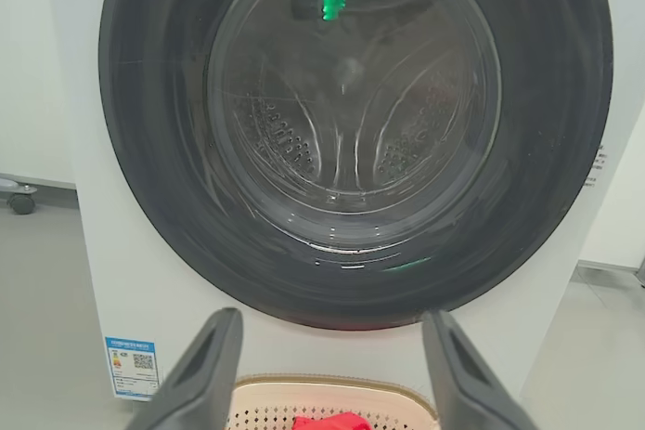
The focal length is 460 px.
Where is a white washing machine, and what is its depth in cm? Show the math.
Location: (354, 85)
Edge pixels: (73, 160), (617, 160)
Size in the image = 617 - 73 = 544 px
Physical size ≈ 57.3 cm
Distance = focal length * physical size / size in the image = 460 * 57.3 / 544 = 48.5 cm
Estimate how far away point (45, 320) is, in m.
0.802
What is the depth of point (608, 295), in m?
1.166
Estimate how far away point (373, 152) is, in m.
0.512
